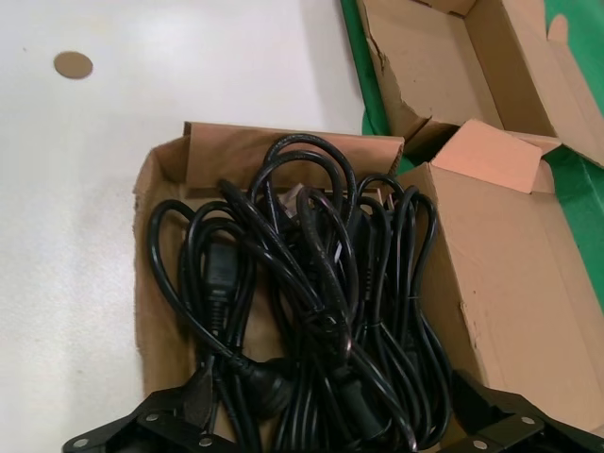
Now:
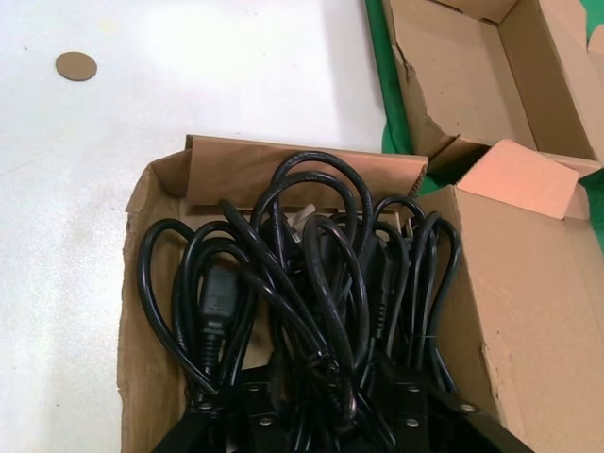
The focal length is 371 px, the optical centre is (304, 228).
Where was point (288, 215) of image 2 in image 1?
[279, 195]
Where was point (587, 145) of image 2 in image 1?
[548, 124]
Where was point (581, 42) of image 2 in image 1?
[541, 32]
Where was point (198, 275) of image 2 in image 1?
[200, 251]
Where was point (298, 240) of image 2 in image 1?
[290, 215]
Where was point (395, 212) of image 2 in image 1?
[377, 190]
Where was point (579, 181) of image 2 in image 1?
[543, 158]
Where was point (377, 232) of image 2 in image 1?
[361, 206]
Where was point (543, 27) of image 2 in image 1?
[504, 18]
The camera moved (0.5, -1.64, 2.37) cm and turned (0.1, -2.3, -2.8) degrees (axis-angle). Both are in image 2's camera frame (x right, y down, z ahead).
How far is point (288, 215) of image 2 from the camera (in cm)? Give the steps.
In image 1: (279, 195)
Lens distortion: small
Without the rotation = (279, 195) rotated by (-0.1, 2.3, 2.8) degrees = (296, 195)
Disparity in y = 195 - 215 = -20 px
Pixels from centre = 195 - 228 = -33 px
Depth = (focal length * move down - pixels from centre * move ahead) / disparity = (371 * (-1.64) - (-33) * 2.37) / (-20) = (-608.44 - (-78.21)) / (-20) = -530.23 / (-20) = 26.5 cm
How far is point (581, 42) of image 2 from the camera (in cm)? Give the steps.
In image 1: (541, 32)
Lens distortion: small
Without the rotation = (541, 32) rotated by (-0.1, 2.3, 2.8) degrees = (572, 40)
Disparity in x = 572 - 581 = -9 px, too small to triangulate
Estimated depth: about 48.6 cm
